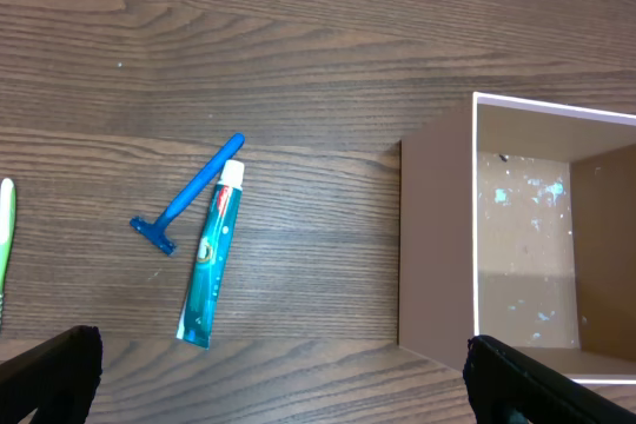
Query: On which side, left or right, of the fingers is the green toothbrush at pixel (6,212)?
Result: That's left.
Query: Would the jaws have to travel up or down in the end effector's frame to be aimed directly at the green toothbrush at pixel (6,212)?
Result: You'd move down.
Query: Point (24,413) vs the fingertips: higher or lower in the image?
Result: Point (24,413) is lower in the image.
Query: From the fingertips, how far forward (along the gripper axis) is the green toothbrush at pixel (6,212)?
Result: 0.183 metres.
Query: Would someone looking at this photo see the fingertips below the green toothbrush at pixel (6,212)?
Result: Yes.
